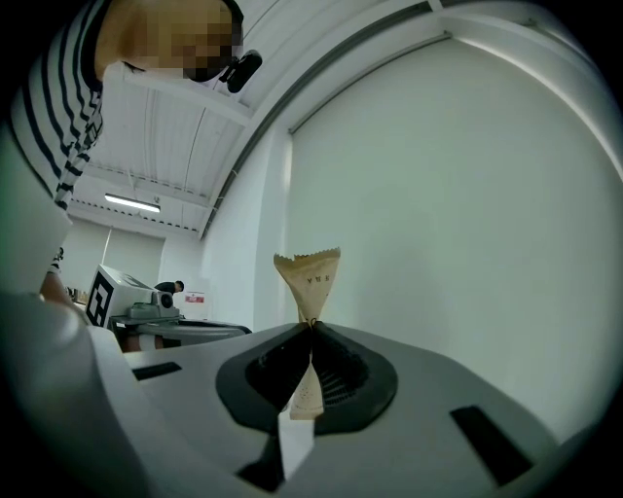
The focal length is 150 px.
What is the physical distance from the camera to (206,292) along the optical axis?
1.212 meters

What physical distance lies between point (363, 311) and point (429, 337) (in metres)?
0.198

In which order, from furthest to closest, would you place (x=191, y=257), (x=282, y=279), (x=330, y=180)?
(x=191, y=257) → (x=282, y=279) → (x=330, y=180)

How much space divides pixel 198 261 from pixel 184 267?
1.325ft

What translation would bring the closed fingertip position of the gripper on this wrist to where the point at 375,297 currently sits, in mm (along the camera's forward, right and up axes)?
(298, 193, -90)

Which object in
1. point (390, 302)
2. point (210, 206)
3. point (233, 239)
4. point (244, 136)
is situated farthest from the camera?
point (210, 206)

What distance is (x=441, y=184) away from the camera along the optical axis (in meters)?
0.318

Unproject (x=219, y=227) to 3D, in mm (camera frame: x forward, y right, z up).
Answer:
(1774, -1250, 296)

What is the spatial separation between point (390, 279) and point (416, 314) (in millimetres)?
117

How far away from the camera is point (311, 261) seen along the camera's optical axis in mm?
108

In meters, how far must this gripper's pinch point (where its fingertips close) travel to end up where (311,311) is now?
0.009

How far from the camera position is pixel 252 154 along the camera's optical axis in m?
1.343

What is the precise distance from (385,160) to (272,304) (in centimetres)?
78.8

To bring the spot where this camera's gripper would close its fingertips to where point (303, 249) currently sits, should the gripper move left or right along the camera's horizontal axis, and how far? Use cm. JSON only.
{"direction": "left", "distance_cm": 3.6}

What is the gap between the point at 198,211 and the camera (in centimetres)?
266.7

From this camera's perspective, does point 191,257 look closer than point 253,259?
No

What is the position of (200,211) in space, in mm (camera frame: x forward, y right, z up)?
(2670, -2426, 812)

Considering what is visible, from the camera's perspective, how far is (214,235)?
197.8 centimetres

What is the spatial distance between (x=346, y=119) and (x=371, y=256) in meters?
0.799

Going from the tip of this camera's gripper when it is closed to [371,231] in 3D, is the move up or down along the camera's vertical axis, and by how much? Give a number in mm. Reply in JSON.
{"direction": "up", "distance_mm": 112}

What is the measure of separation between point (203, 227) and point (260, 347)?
384.1 centimetres

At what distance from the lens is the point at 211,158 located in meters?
1.558

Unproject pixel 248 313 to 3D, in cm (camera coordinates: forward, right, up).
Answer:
(62.2, -29.7, -30.2)

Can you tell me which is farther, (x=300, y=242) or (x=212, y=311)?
(x=212, y=311)

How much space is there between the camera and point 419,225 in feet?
1.164

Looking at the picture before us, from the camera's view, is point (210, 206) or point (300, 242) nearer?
point (300, 242)

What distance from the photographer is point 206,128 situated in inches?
45.69
